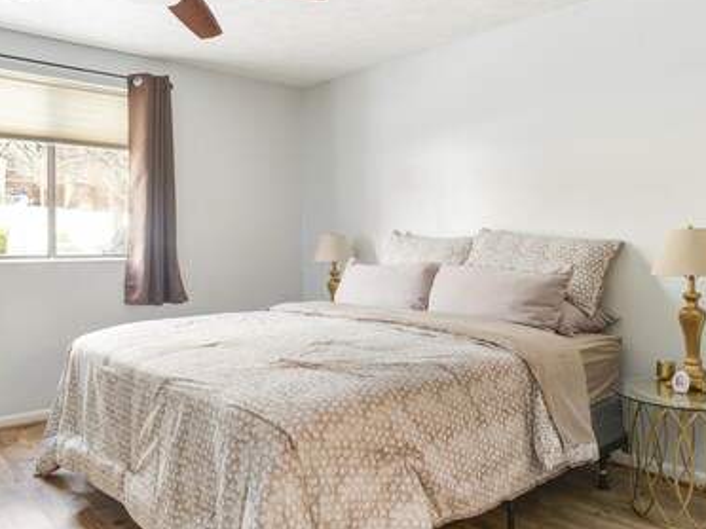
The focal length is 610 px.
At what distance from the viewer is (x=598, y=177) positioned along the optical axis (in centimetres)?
311

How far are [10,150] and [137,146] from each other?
2.44 feet

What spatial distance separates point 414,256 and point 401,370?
1.83 m

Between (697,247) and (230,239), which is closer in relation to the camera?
(697,247)

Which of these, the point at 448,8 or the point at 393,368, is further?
the point at 448,8

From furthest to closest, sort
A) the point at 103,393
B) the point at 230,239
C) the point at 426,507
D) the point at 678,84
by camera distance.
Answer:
the point at 230,239 > the point at 678,84 > the point at 103,393 > the point at 426,507

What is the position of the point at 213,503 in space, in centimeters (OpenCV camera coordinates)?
(-39, 68, 172)

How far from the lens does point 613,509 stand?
2499mm

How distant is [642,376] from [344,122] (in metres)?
2.83

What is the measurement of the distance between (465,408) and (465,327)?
0.63 m

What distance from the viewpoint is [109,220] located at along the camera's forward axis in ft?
13.7

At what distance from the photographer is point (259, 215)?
483 centimetres

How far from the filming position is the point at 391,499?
1.72 metres

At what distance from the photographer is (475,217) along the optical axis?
372 cm

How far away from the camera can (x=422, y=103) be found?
405cm

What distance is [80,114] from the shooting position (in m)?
3.96

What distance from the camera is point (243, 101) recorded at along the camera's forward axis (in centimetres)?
471

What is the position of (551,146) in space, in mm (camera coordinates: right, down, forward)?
(1089, -644, 3311)

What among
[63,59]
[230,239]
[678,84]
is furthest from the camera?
[230,239]

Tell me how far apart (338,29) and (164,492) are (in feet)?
9.09

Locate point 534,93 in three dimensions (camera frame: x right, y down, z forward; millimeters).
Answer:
(1019, -957, 3393)

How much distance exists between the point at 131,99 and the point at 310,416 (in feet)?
10.4
